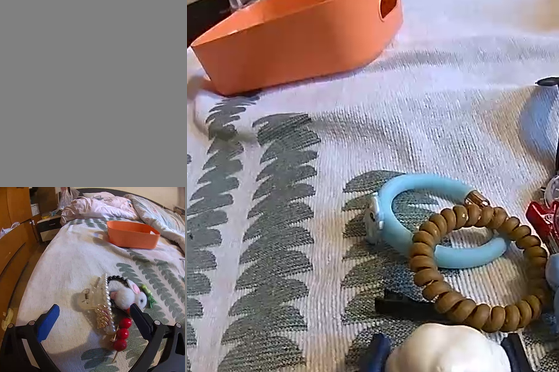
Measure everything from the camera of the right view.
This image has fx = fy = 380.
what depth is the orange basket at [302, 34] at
28.8 cm
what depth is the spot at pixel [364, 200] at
19.0 cm
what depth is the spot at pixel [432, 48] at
30.6 cm
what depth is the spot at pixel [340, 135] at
23.4 cm
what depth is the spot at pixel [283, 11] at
41.3 cm
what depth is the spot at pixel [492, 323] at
11.3 cm
